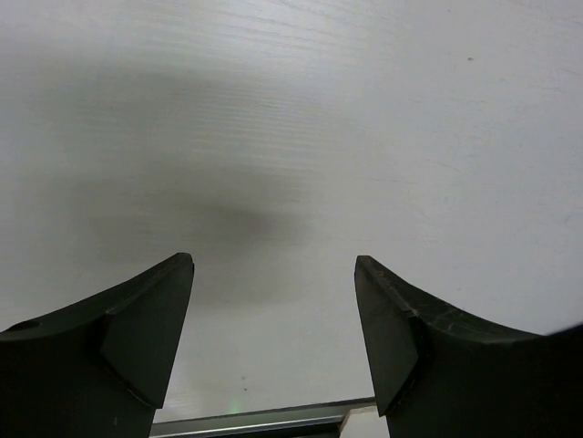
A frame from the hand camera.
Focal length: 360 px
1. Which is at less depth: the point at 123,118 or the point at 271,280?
That would be the point at 123,118.
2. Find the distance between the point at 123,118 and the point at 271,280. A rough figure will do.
roughly 13cm
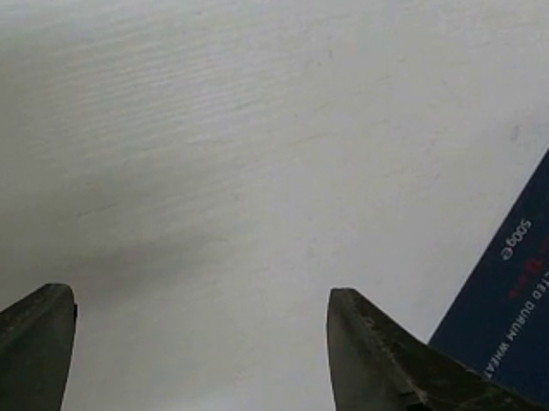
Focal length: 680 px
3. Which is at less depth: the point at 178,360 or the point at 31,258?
That would be the point at 31,258.
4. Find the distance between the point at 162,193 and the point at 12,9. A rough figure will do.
roughly 7cm
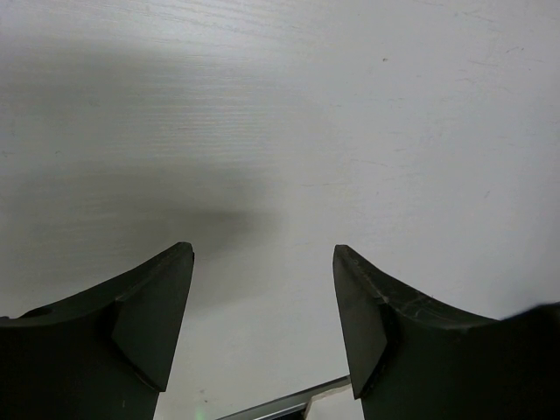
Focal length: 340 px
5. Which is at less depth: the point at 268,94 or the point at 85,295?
That would be the point at 85,295.
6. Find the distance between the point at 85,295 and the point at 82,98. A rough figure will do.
roughly 9cm
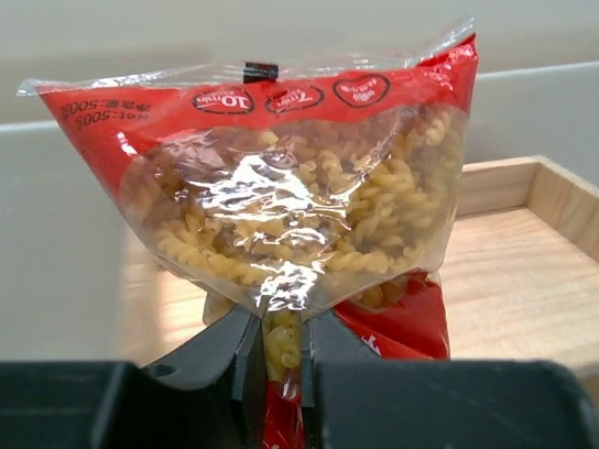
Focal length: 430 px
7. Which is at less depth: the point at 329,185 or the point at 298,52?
That would be the point at 329,185.
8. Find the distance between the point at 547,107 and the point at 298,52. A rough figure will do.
roughly 28cm
